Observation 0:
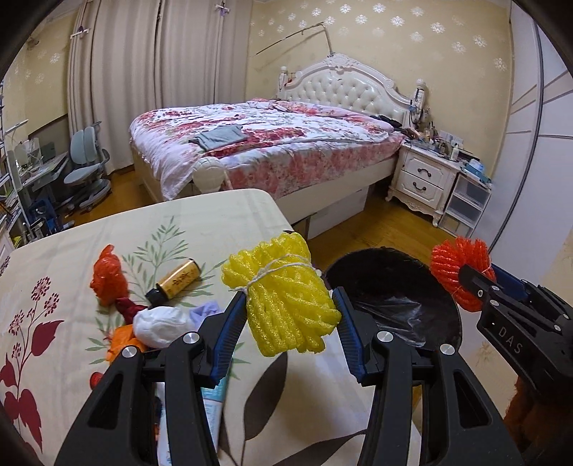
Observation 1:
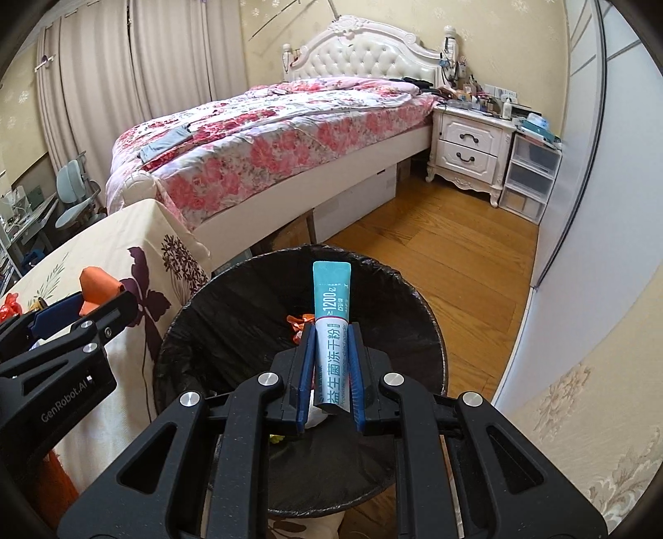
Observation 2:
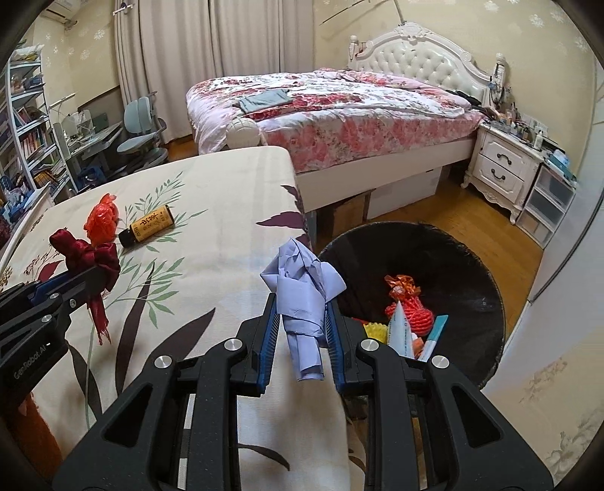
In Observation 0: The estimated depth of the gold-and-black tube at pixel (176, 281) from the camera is 21.0 cm.
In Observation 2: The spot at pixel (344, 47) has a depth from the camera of 219.0 cm.
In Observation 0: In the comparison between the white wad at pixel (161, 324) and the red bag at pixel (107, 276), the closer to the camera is the white wad.
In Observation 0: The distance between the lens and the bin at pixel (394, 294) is 42.6 cm.
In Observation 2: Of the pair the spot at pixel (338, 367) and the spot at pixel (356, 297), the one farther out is the spot at pixel (356, 297).
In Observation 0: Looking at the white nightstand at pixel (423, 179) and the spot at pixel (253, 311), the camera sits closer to the spot at pixel (253, 311).
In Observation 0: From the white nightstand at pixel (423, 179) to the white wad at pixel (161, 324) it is 186.8 cm.
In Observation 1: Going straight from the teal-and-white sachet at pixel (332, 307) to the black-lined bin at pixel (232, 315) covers 19.5 cm.
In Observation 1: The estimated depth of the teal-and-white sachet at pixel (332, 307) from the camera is 12.9 cm.
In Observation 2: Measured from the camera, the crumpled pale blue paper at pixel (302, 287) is 10.4 cm away.
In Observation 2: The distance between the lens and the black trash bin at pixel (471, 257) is 27.7 cm.
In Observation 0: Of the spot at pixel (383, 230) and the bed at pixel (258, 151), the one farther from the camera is the spot at pixel (383, 230).
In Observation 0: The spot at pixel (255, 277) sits 11.0 cm from the camera.
